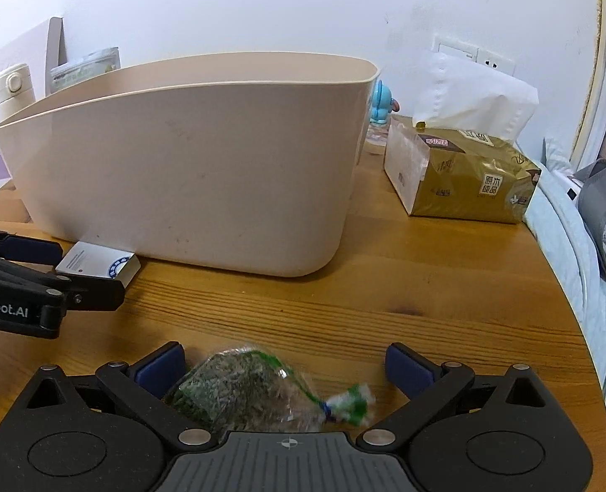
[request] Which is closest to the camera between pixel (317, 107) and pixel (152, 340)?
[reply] Pixel (317, 107).
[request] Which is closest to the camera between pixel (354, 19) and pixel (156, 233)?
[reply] Pixel (156, 233).
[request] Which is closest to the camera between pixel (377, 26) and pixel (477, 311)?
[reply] Pixel (477, 311).
